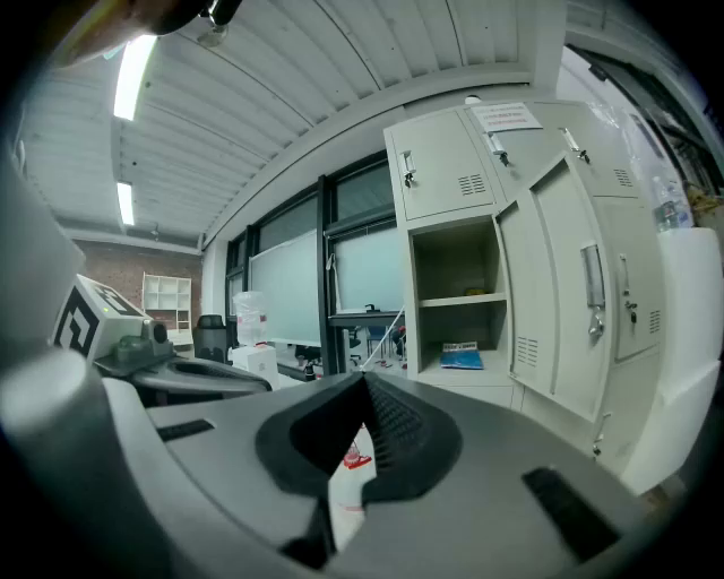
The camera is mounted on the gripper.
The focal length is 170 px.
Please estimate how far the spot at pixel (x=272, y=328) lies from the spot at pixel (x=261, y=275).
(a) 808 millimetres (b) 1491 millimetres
a
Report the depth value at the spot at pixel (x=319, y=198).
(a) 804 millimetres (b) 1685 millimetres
b
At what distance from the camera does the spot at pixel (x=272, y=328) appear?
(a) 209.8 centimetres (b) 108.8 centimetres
a
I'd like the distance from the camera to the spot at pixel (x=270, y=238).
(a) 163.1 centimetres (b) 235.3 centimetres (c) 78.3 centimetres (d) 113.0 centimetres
b
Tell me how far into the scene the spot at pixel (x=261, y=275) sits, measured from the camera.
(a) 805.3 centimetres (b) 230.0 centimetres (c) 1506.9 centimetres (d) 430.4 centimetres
b
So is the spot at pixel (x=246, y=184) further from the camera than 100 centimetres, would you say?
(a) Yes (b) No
a
